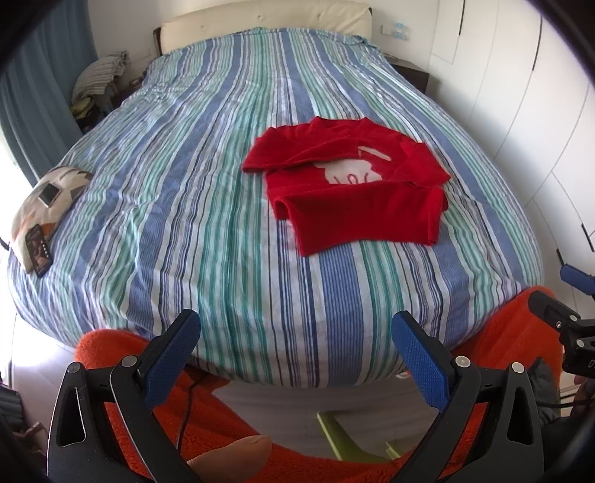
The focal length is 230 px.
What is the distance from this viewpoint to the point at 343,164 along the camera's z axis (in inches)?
17.83

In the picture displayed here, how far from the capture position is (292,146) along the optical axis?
0.467 m

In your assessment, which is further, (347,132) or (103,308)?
(347,132)

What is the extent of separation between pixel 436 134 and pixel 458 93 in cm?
131.8

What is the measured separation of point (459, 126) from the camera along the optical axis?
58.5 centimetres

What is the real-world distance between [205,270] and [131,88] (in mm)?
2170

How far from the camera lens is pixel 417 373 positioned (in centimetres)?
7.7

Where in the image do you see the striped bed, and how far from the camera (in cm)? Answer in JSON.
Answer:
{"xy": [208, 193], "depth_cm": 41.4}

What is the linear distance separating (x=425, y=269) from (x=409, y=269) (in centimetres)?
3.0

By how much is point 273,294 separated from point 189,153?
0.418m

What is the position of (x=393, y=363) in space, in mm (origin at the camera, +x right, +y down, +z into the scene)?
(163, 191, 316)

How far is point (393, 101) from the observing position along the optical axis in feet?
2.171

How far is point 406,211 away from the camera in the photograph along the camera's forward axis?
0.367m

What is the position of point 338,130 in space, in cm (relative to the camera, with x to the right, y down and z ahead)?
(11.1, -28.8, 51.2)

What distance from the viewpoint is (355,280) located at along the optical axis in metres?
0.319

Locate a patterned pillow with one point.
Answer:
(44,201)

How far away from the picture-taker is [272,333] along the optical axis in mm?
302

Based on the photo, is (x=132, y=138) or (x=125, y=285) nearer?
(x=125, y=285)

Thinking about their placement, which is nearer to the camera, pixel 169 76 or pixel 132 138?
pixel 132 138

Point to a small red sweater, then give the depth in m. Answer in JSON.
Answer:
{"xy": [357, 190], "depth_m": 0.365}
